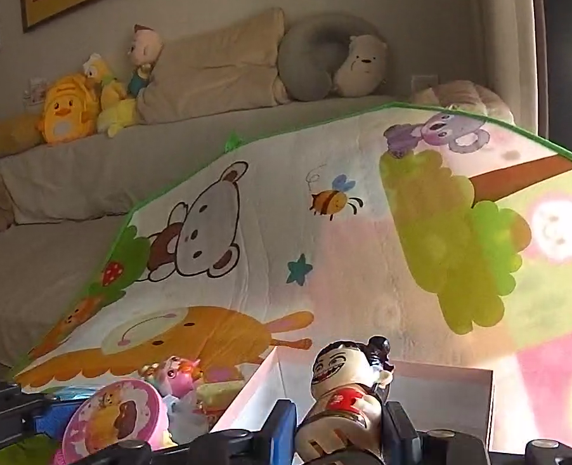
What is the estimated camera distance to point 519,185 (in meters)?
0.508

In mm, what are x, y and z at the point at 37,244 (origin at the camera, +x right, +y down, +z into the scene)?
(-802, 14, 1379)

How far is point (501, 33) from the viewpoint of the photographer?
2.452 ft

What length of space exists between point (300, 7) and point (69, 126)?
0.917 meters

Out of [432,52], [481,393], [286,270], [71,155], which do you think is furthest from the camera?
[71,155]

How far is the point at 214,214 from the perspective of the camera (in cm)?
82.9

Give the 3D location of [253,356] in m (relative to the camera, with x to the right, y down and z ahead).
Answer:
(-0.038, 0.140, 0.529)

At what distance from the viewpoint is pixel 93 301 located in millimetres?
880

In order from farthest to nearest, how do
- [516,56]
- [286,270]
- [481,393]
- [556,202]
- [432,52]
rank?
[432,52], [516,56], [286,270], [556,202], [481,393]

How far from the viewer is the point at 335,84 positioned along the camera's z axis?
1278 millimetres

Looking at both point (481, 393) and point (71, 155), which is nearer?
point (481, 393)

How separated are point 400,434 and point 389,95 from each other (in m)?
1.347

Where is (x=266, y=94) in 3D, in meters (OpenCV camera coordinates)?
(-0.061, -0.389, 1.293)

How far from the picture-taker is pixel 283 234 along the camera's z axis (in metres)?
0.687

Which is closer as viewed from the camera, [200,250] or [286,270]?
[286,270]

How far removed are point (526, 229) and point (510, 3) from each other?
1.641 ft

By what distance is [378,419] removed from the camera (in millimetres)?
117

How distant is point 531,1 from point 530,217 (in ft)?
1.605

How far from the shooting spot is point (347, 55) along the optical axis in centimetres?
128.3

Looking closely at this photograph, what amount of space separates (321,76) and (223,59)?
310 millimetres

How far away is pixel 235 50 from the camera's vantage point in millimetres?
1354

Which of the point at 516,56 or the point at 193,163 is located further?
the point at 193,163

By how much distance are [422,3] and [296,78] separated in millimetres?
436
